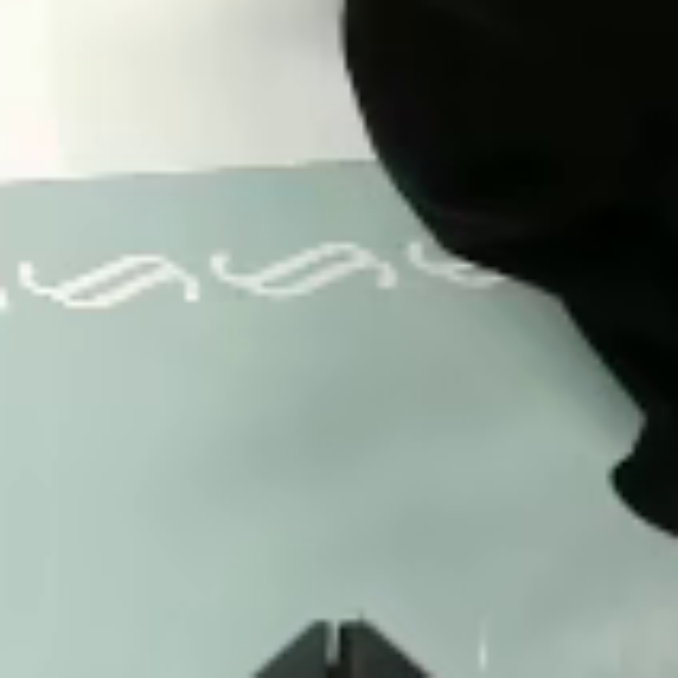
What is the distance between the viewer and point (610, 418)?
278mm

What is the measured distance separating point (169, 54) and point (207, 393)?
0.064m

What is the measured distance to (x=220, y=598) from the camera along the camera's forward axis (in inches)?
11.34

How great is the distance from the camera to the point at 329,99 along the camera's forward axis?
0.268 metres

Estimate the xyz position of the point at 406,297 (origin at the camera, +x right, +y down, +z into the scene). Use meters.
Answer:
(0.013, -0.008, 0.275)

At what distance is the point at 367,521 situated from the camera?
28.4 centimetres

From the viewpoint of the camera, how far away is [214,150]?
0.270m

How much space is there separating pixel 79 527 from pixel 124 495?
0.037 ft

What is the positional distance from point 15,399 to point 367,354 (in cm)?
6.8

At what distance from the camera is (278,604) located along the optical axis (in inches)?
11.33

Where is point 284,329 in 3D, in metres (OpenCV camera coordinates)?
(-0.010, -0.002, 0.277)

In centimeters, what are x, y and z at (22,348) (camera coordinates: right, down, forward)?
(-6.1, 0.2, 27.9)

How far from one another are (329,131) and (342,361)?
4.3cm

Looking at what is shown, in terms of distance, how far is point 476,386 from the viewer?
0.278 m

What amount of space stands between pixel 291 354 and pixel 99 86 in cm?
6.1

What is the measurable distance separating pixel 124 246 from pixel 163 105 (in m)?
0.027

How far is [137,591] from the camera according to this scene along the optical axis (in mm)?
288

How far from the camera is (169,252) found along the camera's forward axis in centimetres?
27.5
